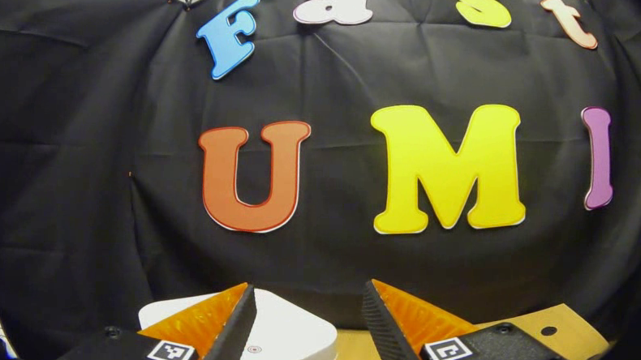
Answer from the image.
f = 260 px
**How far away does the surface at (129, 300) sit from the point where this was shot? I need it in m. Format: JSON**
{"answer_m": 0.575}

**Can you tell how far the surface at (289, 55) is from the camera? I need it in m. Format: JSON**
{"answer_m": 0.615}

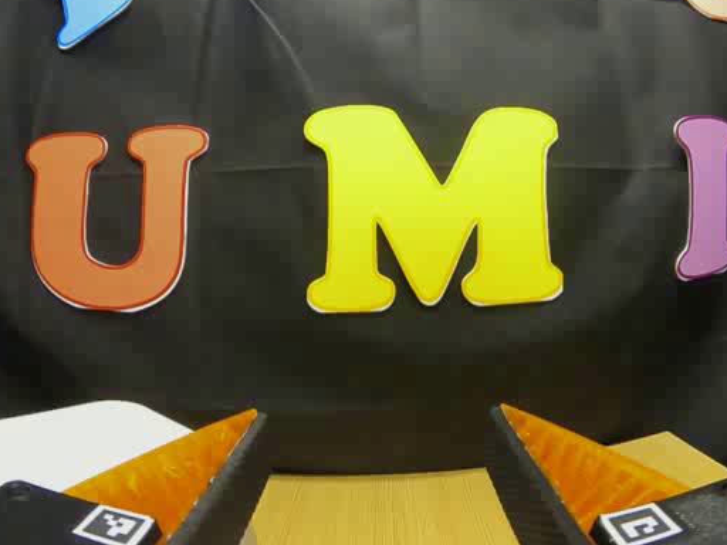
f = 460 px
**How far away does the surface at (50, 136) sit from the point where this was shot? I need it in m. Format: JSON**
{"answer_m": 0.575}

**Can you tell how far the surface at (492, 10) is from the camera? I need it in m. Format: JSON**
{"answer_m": 0.561}

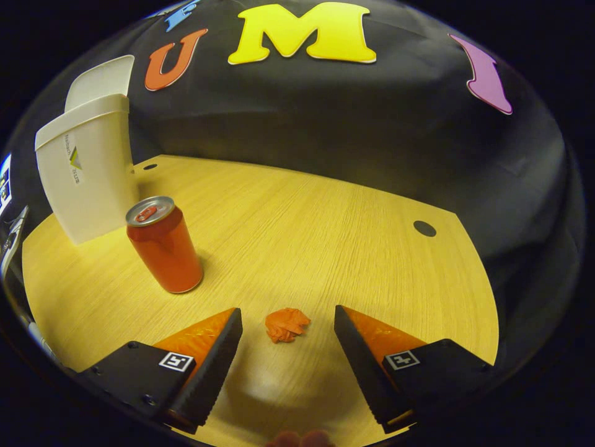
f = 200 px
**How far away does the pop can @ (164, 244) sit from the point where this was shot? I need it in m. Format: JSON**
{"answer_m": 0.150}

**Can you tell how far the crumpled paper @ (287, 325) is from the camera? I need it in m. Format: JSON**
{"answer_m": 0.165}

